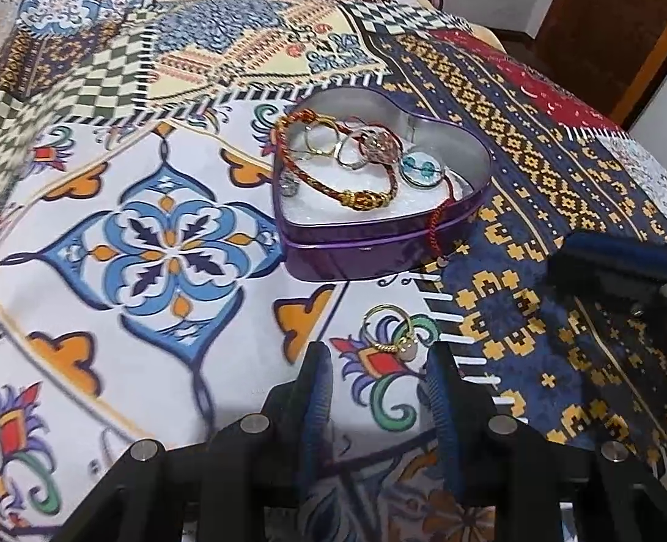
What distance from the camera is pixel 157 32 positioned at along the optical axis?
0.780 feet

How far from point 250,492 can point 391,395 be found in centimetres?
7.7

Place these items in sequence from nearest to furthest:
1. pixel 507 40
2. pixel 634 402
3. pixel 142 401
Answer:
1. pixel 142 401
2. pixel 634 402
3. pixel 507 40

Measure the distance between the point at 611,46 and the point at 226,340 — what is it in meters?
1.991

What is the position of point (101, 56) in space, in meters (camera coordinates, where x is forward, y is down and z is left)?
(0.222, -0.165, 0.192)

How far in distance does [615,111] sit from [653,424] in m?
1.188

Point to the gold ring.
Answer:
(389,333)

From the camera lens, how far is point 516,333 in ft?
0.469

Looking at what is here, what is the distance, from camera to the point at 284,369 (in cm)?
12.1

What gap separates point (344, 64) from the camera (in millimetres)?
243

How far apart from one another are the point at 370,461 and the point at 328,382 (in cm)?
2.9

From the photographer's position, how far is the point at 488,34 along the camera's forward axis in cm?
45.2

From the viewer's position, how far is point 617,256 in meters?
0.102

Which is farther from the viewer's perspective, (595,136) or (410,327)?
(595,136)

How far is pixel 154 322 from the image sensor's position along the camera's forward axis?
0.401 feet

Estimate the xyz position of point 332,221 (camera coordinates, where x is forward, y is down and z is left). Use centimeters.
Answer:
(13.6, -1.8, 0.1)

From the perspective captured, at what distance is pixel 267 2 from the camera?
273mm

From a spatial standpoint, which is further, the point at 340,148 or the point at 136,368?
the point at 340,148
